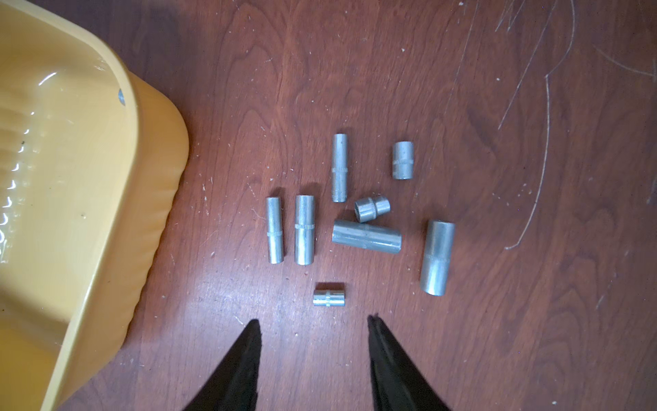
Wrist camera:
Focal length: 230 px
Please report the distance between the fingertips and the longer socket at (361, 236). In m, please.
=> around 0.075 metres
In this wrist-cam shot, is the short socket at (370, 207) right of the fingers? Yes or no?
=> yes
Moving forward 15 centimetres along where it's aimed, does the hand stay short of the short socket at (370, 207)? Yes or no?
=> no
